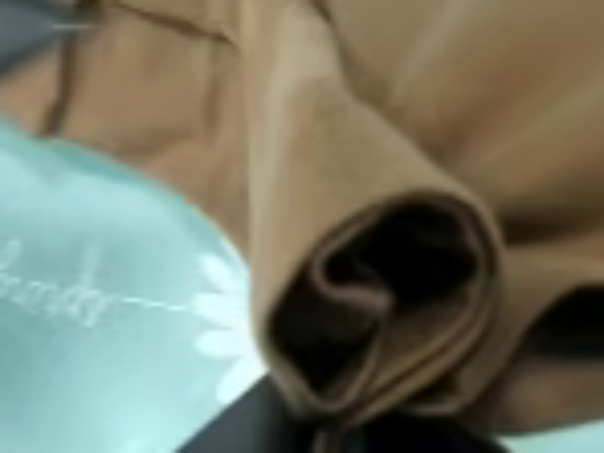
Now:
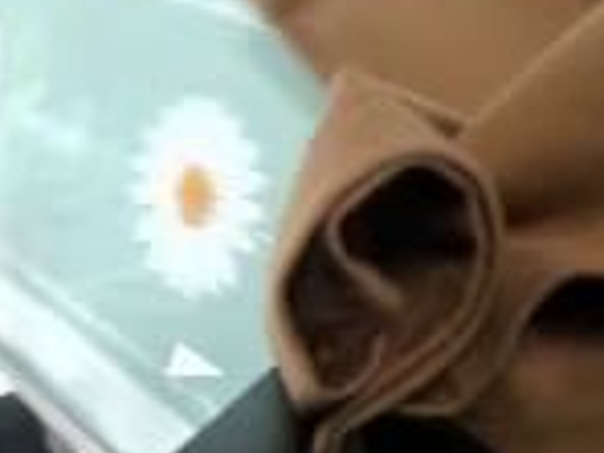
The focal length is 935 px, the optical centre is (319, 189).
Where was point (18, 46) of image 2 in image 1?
out of view
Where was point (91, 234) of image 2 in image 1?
out of view
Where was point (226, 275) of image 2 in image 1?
out of view
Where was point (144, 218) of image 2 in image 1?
out of view
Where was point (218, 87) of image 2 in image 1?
out of view
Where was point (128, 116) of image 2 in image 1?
out of view
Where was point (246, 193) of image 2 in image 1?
out of view
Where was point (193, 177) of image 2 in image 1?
out of view
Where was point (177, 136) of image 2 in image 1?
out of view
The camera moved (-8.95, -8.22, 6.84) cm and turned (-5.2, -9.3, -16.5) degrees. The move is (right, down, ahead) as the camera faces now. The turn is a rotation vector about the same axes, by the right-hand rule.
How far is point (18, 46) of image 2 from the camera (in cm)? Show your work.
Same point in image 1: out of view, so can't triangulate
Depth by eye ≈ 73.6 cm
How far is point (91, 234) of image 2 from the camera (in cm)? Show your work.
Same point in image 1: out of view, so can't triangulate
Depth by eye ≈ 66.7 cm
